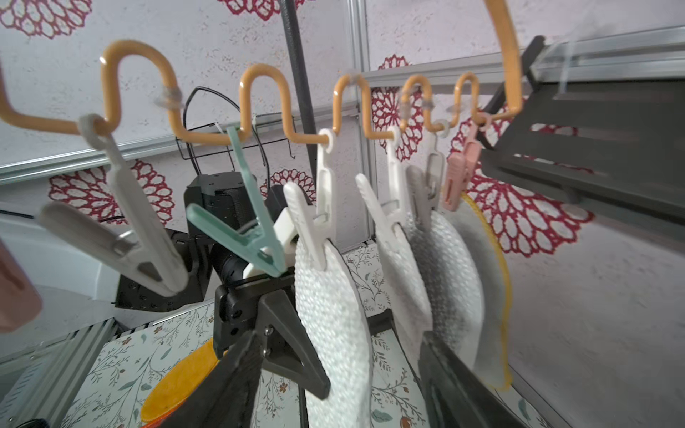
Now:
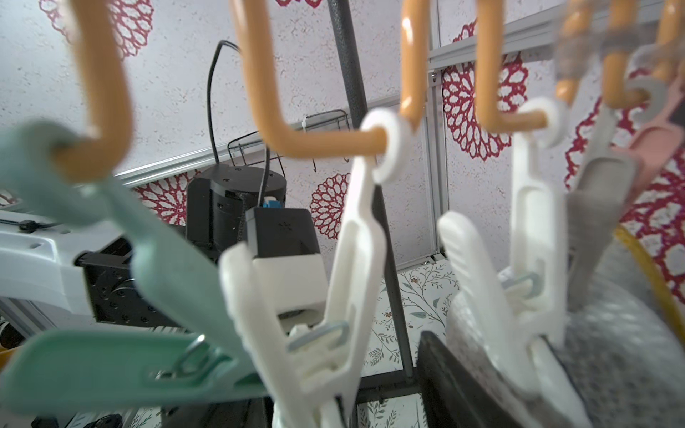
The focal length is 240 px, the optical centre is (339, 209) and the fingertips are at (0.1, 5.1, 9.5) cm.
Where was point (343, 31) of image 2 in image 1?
[296, 59]
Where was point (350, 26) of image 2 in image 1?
[301, 54]
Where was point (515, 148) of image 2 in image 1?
[388, 148]
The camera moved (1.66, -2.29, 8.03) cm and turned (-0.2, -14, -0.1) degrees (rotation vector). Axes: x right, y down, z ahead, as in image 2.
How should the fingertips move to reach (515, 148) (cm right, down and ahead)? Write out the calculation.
In image 1: (388, 148)
Lens distortion: small
With the camera's turn undone = (388, 148) rotated by (0.2, 14, 0.1) degrees = (454, 142)
Parallax in x = 454 - 515 = -61 px
Pixels from centre = 454 - 339 = 115 px
Depth = (focal length · move right - pixels from centre · move ahead) / parallax = (240 · 1.66 - 115 · 8.03) / (-61) = (398.4 - 923.45) / (-61) = -525.05 / (-61) = 8.6 cm
Right of the camera = (x - centre x) · depth / focal length = (515 - 339) · 8.6 / 240 = 6.3 cm
Down from the camera = (y - centre y) · depth / focal length = (148 - 209) · 8.6 / 240 = -2.2 cm
Offset = (right, down, depth) - fingertips = (6.3, -2.2, 8.6) - (0.1, 5.1, 9.5) = (6.2, -7.3, -0.9) cm
Between the fingers? no
